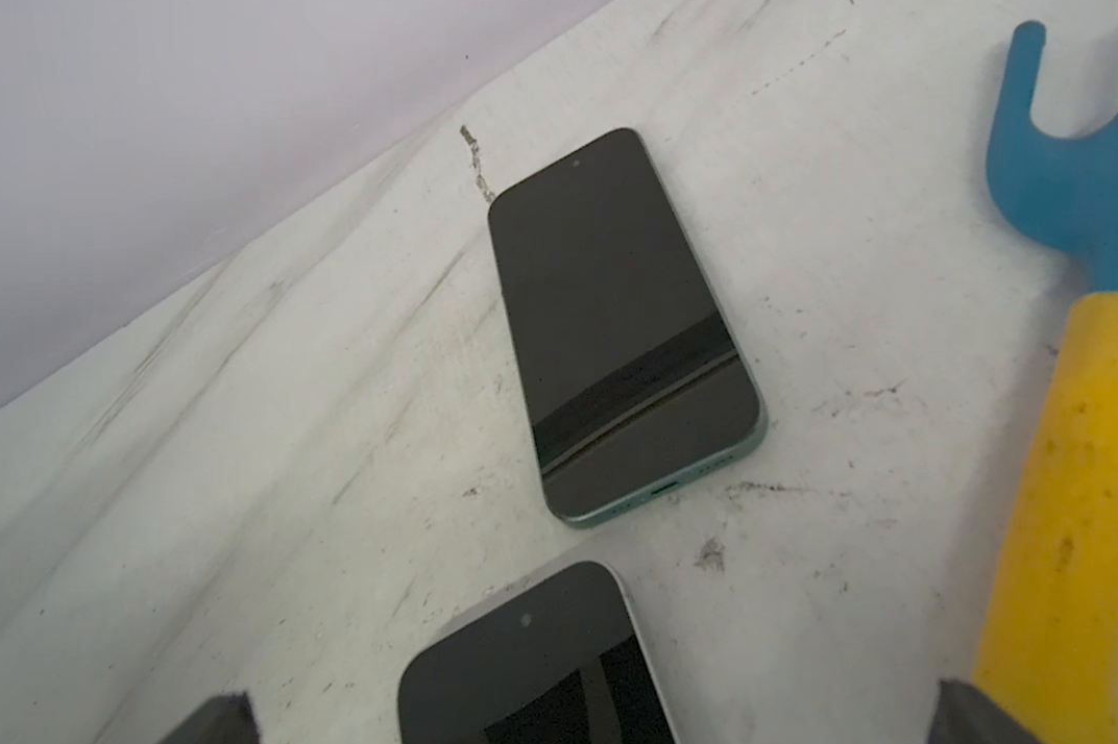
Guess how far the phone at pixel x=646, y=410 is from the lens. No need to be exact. 22 cm.
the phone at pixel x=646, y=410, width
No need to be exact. 7 cm.
